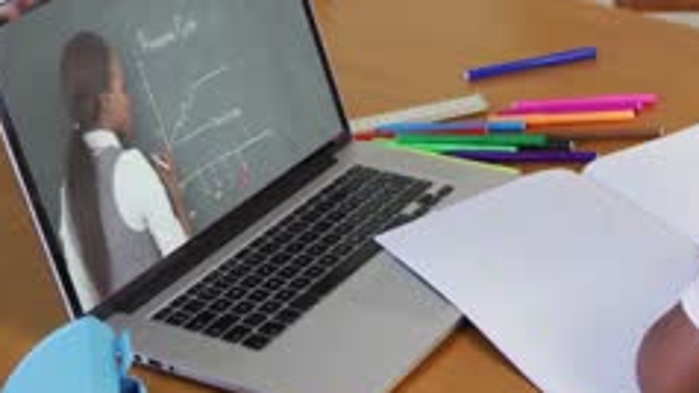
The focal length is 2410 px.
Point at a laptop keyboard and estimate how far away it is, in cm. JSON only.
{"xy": [301, 259], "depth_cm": 175.6}
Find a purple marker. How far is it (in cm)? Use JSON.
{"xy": [524, 156], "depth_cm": 191.2}
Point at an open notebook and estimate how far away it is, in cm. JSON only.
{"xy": [594, 250], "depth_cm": 175.8}
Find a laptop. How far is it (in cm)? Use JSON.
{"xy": [212, 165], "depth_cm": 176.0}
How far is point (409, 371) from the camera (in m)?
1.639
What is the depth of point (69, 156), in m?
1.652
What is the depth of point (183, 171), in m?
1.733
